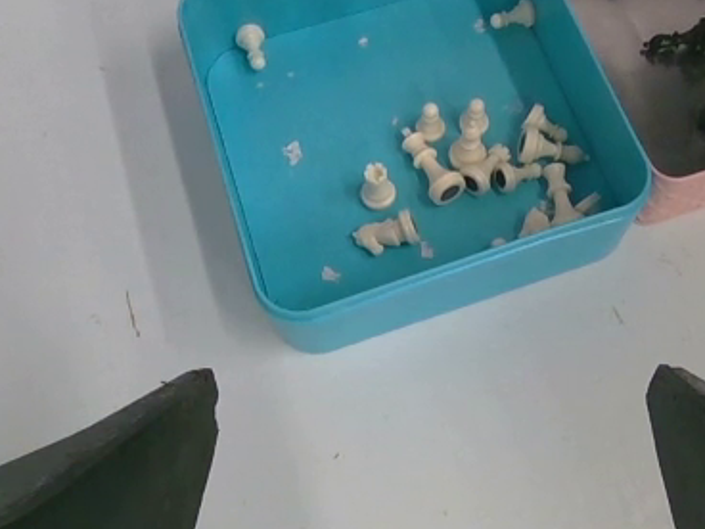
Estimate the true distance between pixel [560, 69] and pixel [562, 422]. 18.6 centimeters
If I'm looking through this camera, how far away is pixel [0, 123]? 43.2 centimeters
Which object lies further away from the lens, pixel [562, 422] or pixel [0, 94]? pixel [0, 94]
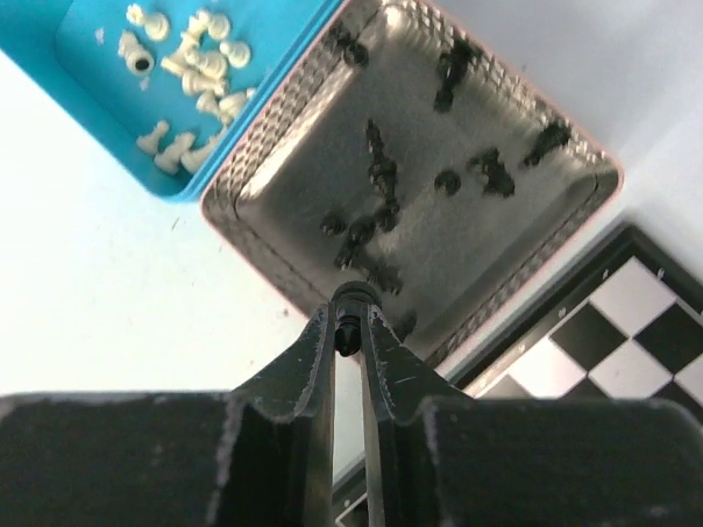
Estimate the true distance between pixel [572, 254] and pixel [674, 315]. 6.2 centimeters
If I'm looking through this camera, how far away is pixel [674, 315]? 24.9 centimeters
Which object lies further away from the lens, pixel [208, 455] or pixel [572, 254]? pixel [572, 254]
